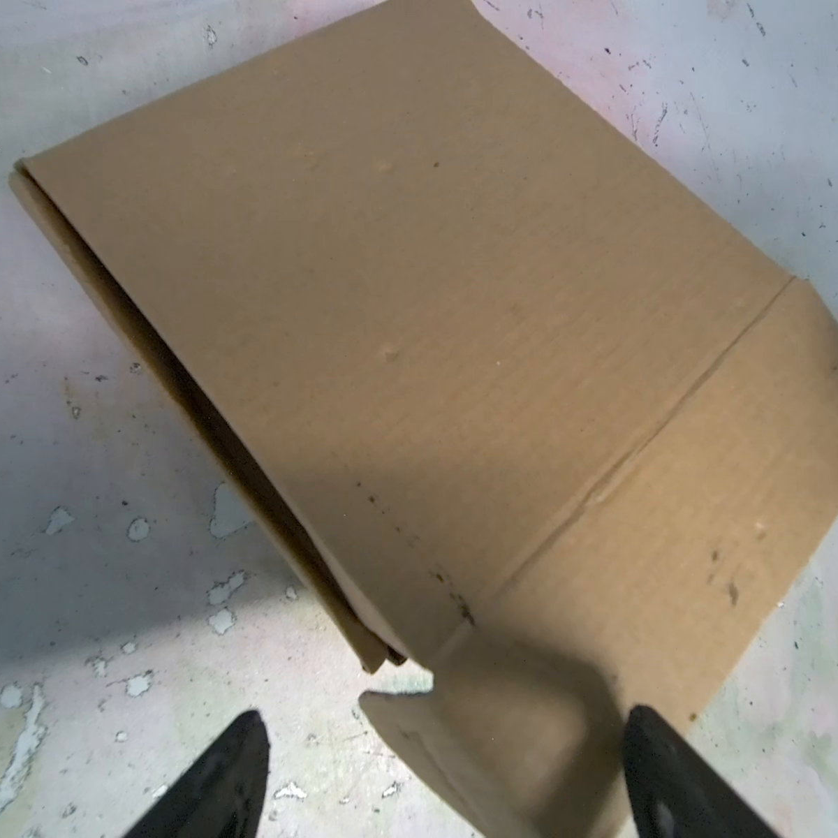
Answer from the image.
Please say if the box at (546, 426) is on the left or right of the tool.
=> Right.
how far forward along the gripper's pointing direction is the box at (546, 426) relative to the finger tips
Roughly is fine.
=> 0.04 meters.
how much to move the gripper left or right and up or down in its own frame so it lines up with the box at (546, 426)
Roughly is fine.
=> 0.03 meters right and 0.04 meters up.
